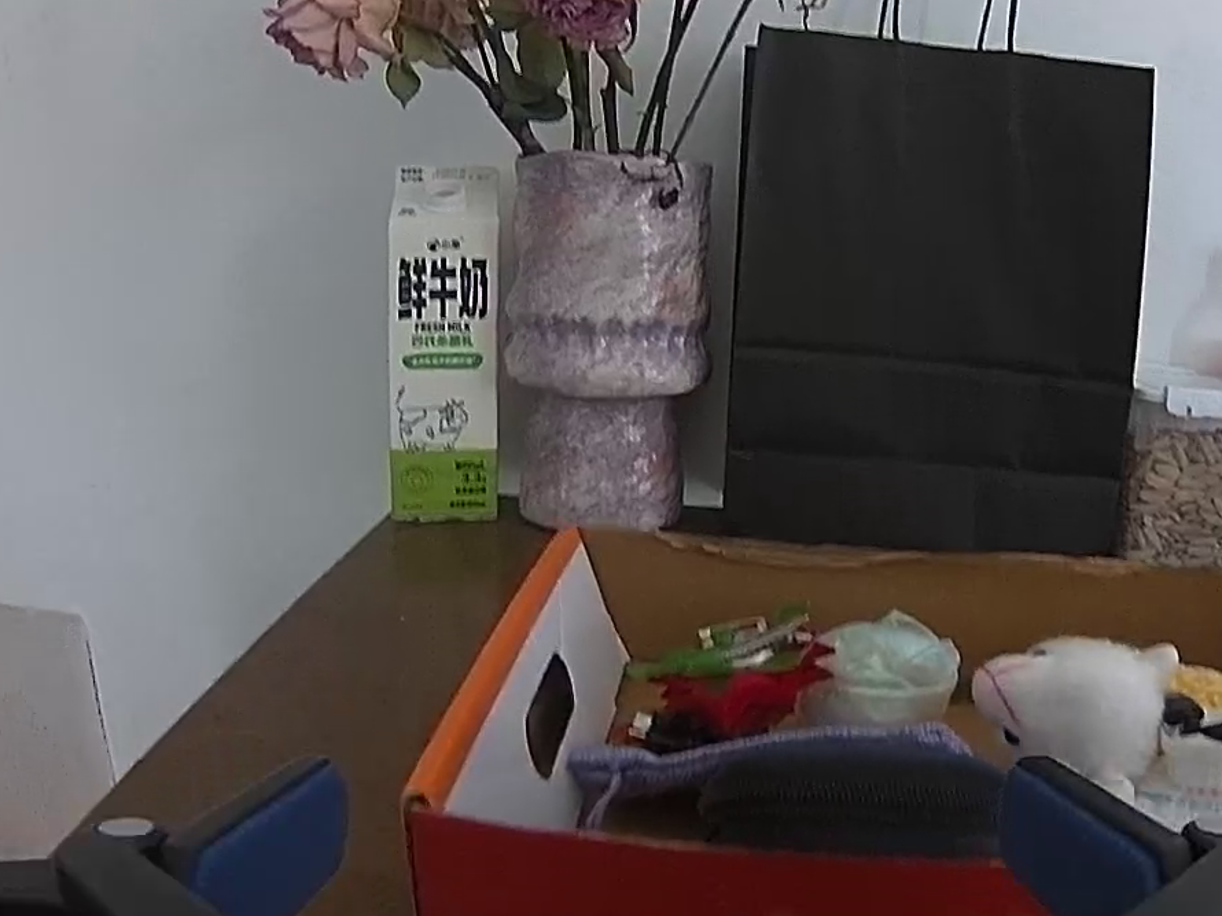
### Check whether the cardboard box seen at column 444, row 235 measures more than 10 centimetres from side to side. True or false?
false

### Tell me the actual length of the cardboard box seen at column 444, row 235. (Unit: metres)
about 0.233 metres

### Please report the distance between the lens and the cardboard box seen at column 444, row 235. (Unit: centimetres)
about 62.6 centimetres

